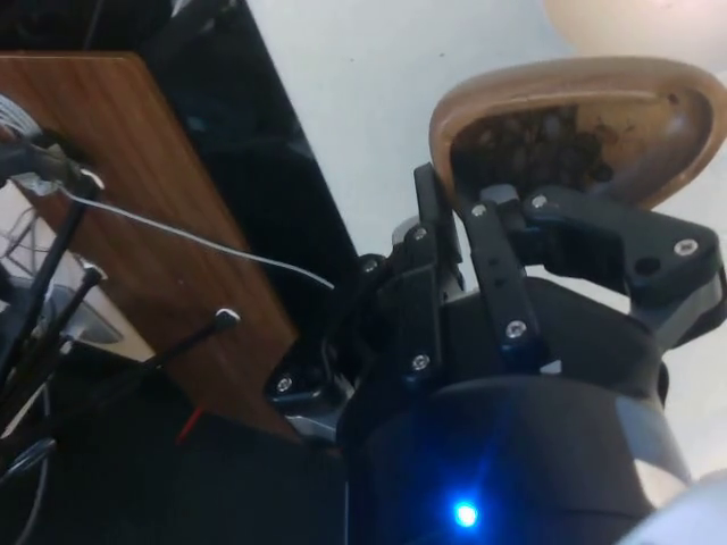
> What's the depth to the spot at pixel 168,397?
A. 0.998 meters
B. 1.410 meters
B
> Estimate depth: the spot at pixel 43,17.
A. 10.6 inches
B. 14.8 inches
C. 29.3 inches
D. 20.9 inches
C
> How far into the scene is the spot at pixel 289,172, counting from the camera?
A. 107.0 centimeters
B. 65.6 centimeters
B
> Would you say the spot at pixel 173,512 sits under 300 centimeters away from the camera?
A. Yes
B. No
A
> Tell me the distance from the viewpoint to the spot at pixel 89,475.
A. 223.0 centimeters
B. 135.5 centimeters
B
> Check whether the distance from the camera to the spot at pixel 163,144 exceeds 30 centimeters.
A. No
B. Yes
B
